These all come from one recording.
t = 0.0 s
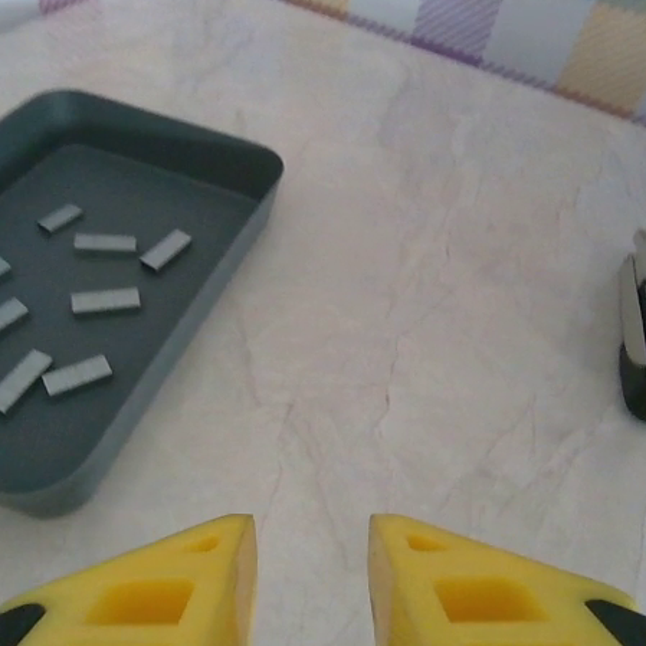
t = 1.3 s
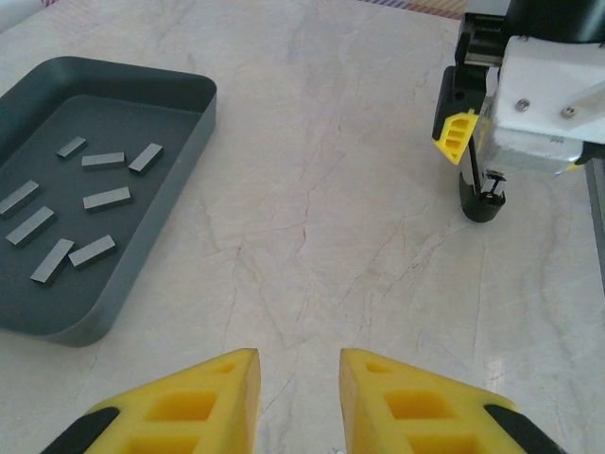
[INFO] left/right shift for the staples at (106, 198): 16 cm left
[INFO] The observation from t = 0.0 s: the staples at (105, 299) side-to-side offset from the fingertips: 11 cm left
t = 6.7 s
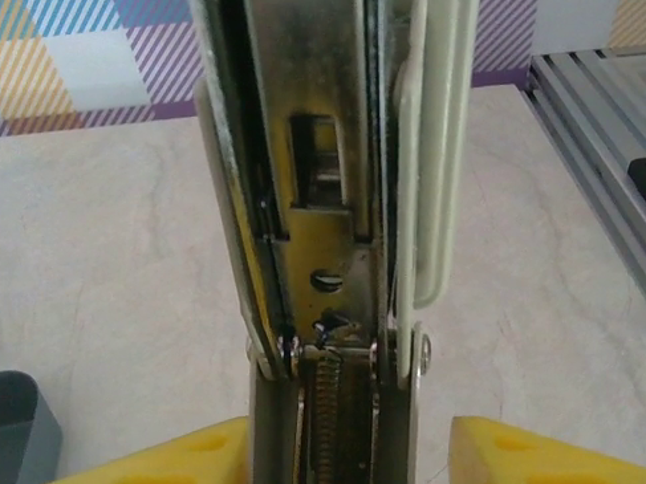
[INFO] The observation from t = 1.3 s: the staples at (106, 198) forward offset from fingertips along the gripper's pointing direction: 22 cm
